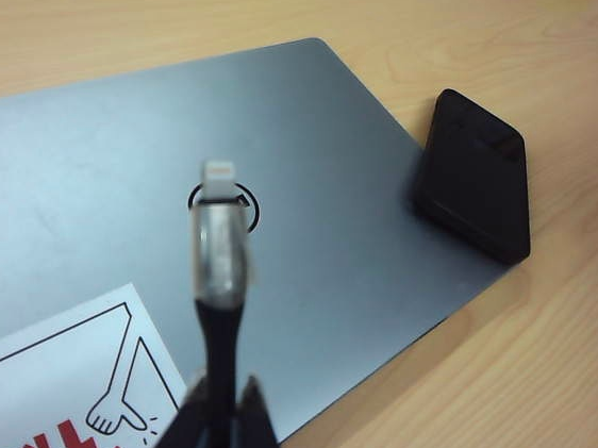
Starting at the phone @ x=470, y=187 and applying the offset to the silver laptop @ x=59, y=187 twice, on which side of the silver laptop @ x=59, y=187 do you land, right or left? left
If we want the silver laptop @ x=59, y=187 and the phone @ x=470, y=187 less likely to touch, which way should the phone @ x=470, y=187 be nudged sideways in the picture, left or right? right
